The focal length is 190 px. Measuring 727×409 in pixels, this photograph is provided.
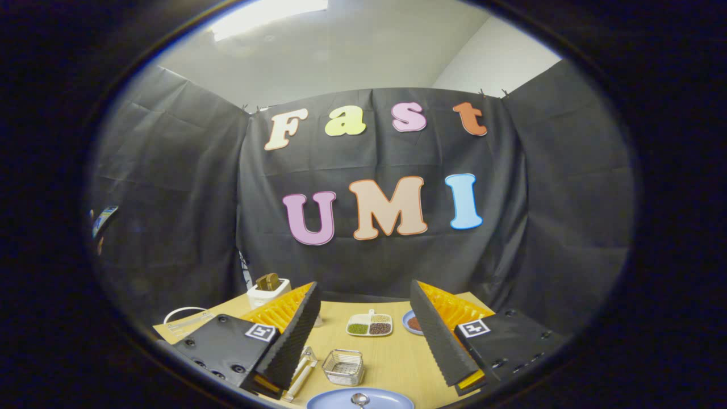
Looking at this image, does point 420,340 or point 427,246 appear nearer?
point 420,340

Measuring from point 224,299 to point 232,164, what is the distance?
0.94 m

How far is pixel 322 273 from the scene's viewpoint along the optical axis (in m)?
0.89

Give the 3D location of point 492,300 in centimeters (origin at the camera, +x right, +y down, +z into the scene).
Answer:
(65.3, 52.5, 69.5)

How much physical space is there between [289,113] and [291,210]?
0.76 metres

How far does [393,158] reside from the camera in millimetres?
876

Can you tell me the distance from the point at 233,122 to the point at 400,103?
1.11 metres

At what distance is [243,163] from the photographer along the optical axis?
3.170 feet

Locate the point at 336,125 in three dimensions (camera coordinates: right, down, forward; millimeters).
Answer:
(-175, -565, 945)

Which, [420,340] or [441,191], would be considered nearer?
[420,340]

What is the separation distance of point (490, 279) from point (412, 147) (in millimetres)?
857

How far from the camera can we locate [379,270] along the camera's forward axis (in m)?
0.84

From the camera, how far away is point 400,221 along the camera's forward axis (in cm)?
84.7

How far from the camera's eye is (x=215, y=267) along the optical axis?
723 mm

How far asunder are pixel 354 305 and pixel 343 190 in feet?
2.04

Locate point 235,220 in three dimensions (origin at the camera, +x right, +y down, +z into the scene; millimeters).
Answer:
(-805, 55, 936)

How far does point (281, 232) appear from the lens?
0.93 meters

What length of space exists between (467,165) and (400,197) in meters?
0.40

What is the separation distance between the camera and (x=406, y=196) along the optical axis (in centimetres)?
84.8

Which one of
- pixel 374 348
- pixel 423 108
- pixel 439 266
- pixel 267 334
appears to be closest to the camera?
pixel 267 334

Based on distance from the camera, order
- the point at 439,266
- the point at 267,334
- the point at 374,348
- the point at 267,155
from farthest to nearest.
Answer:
the point at 267,155
the point at 439,266
the point at 374,348
the point at 267,334

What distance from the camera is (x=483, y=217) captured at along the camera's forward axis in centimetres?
76.6
